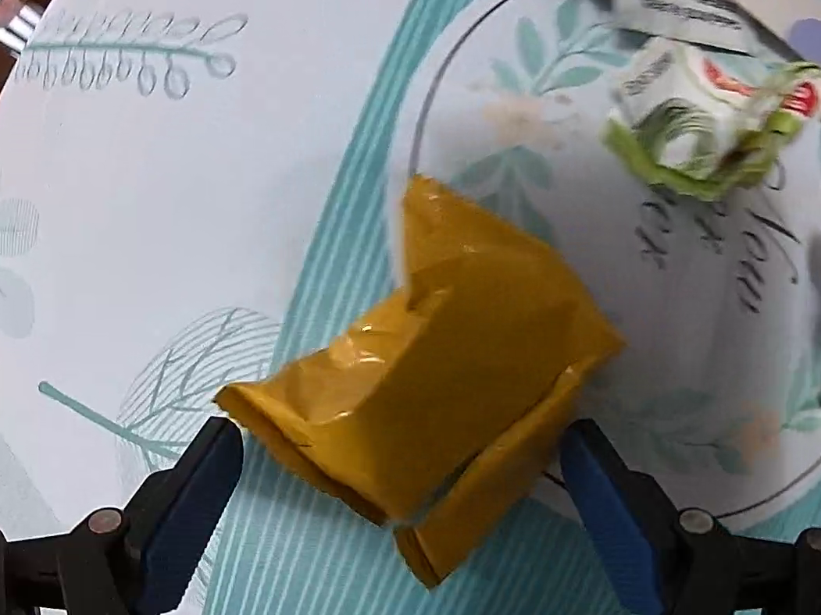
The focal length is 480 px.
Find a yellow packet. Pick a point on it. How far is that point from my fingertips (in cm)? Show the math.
Where the fingertips would meet: pixel (404, 416), depth: about 13.1 cm
Yellow packet: pixel (431, 413), depth: about 10.7 cm
Forward = object depth - fingertip depth = 10.7 - 13.1 = -2.4 cm
Right of the fingertips: about 0.6 cm
Down from the fingertips: about -0.7 cm
Total distance = sqrt(forward^2 + right^2 + down^2) = sqrt((-2.4)^2 + 0.6^2 + (-0.7)^2) = 2.6 cm
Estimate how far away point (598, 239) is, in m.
0.129
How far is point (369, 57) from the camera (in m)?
0.141
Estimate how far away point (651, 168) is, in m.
0.123
